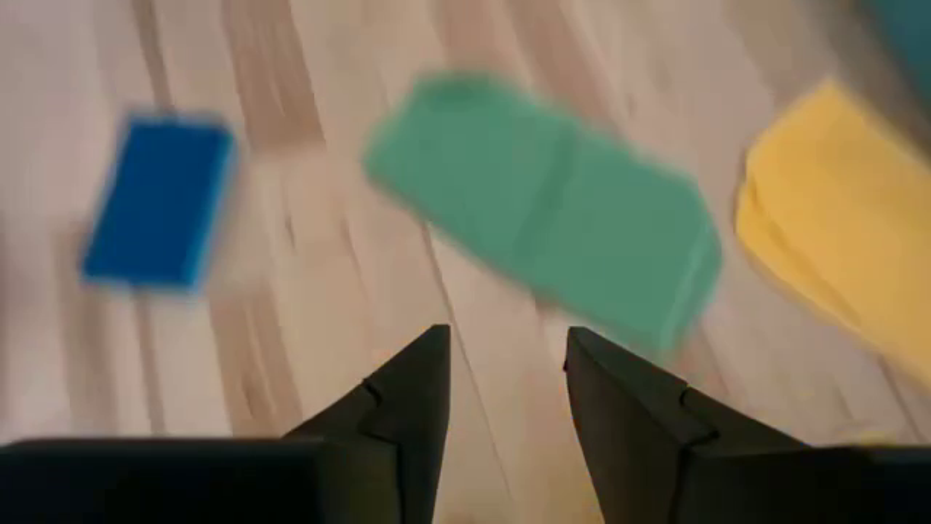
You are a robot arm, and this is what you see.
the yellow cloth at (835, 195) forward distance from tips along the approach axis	16.4 cm
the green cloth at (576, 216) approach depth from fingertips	16.8 cm
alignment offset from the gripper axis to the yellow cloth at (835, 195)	right by 19.6 cm; up by 0.0 cm
